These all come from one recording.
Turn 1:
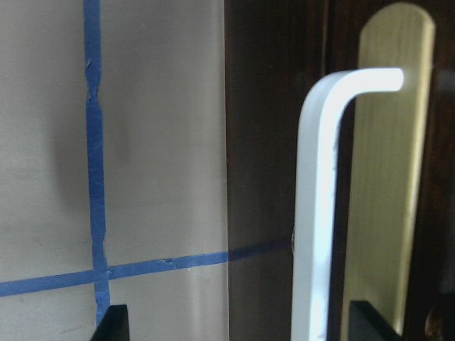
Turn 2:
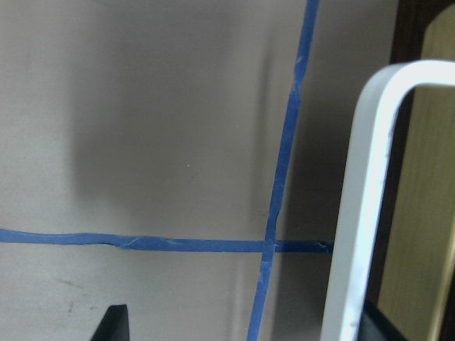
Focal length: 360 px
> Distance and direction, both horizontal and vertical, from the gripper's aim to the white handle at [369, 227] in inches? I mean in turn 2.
2.1 inches right; 1.6 inches up
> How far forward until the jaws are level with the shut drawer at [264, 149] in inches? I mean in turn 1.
2.4 inches
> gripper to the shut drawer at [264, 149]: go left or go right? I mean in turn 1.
right
